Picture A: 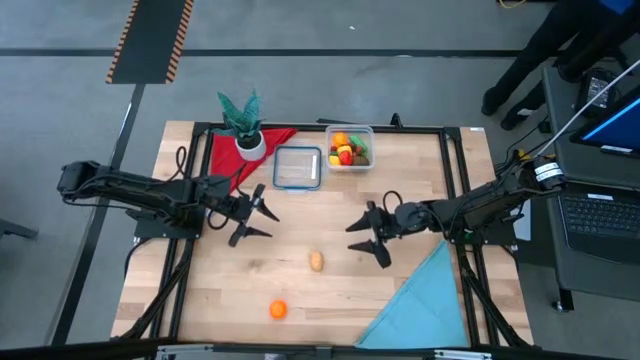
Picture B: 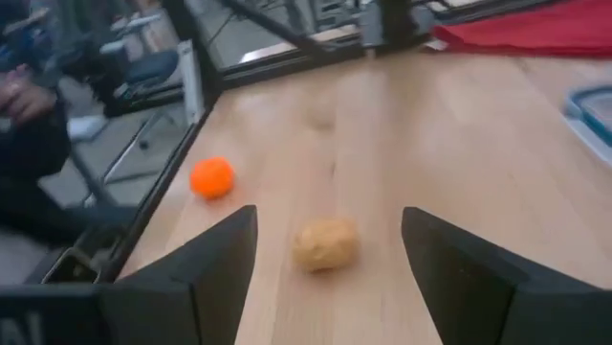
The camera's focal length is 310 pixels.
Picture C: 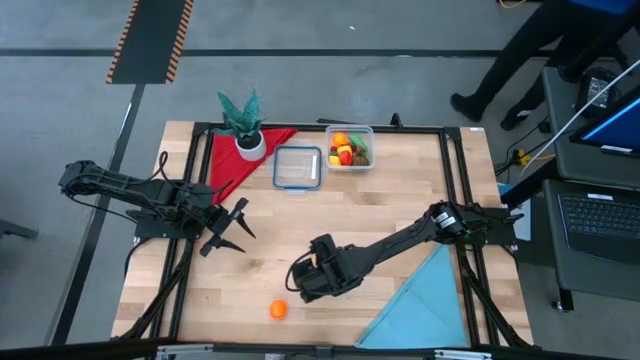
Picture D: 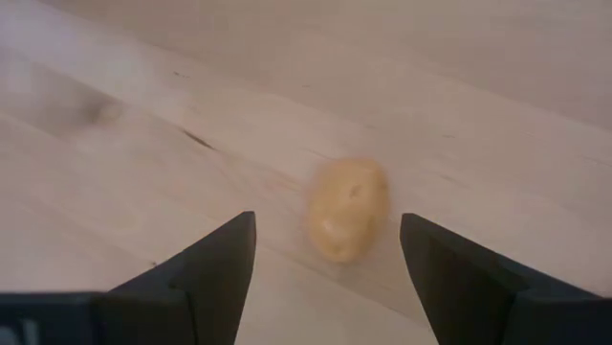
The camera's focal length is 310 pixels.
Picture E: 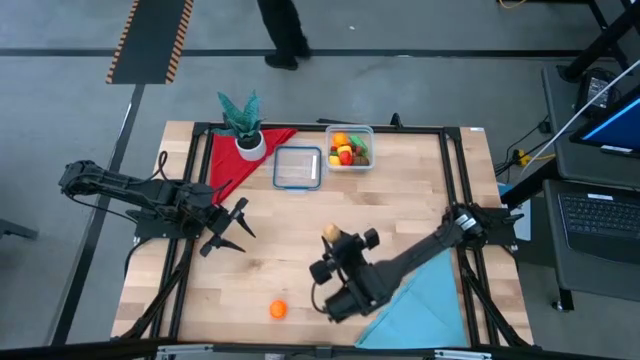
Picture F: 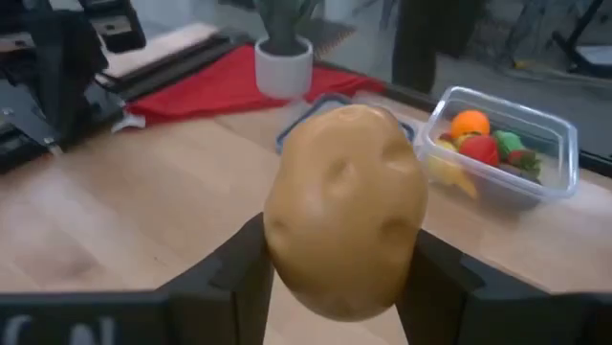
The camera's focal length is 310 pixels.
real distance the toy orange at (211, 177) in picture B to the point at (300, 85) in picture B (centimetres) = 25
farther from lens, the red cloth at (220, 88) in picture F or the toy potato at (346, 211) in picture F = red cloth
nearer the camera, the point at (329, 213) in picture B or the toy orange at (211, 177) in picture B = point at (329, 213) in picture B
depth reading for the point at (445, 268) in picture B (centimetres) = 8
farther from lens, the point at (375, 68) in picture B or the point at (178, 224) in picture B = point at (375, 68) in picture B
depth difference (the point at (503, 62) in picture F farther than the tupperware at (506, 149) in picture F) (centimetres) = 217
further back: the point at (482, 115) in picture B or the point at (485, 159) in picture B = point at (482, 115) in picture B
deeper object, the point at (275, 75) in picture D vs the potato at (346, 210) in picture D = point at (275, 75) in picture D
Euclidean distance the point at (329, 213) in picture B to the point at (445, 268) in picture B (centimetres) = 22
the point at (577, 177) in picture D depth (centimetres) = 17
